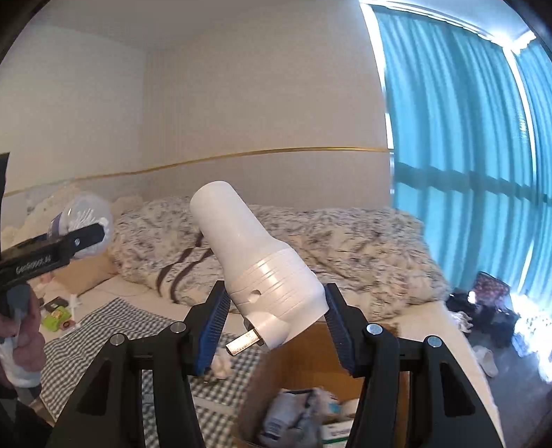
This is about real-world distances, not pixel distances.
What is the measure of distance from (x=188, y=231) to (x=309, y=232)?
23.41 inches

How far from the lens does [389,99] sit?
3.632 ft

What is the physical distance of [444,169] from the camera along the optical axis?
1088mm

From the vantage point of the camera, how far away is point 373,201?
1.236 meters

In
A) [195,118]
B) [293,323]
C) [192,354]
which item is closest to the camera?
[192,354]

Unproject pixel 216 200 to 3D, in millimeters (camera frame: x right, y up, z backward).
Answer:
(-35, 14, -124)

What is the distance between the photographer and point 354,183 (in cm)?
124.6

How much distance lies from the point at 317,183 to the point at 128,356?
1.327 m

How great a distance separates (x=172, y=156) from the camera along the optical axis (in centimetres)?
157.6

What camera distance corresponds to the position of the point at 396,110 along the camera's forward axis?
43.80 inches

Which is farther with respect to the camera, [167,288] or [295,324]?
[167,288]

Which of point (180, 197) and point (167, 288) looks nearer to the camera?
point (167, 288)

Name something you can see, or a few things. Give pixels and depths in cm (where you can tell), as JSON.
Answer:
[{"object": "box", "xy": [312, 349], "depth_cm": 38.4}, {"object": "blue curtain", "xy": [469, 153]}]

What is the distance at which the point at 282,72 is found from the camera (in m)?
1.212

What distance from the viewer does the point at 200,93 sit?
4.612 ft

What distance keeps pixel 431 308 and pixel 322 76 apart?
139.4 centimetres

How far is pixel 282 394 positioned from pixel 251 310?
0.330m

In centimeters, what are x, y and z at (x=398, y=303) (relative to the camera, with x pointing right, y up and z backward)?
(34.4, -22.2, -50.9)
